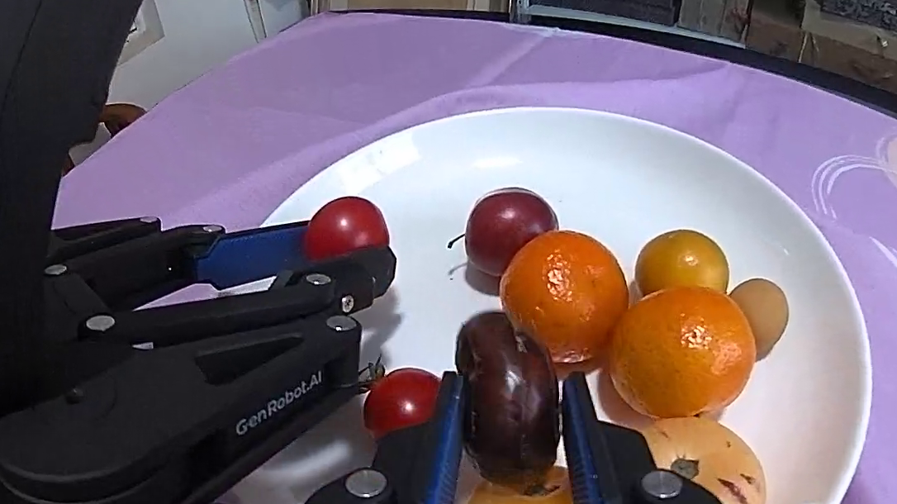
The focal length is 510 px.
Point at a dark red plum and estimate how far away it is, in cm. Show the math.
Pixel: (510, 230)
Edges: (467, 257), (539, 196)
Size in the image = sqrt((539 - 467)**2 + (257 - 196)**2) = 94 px
Actual size ~ 3.8 cm
Distance from the camera = focal length * actual size / size in the image = 510 * 3.8 / 94 = 20.6 cm
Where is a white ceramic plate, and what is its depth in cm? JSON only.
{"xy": [685, 166], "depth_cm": 24.4}
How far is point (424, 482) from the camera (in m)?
0.08
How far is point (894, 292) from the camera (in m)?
0.21
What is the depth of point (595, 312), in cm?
16.7
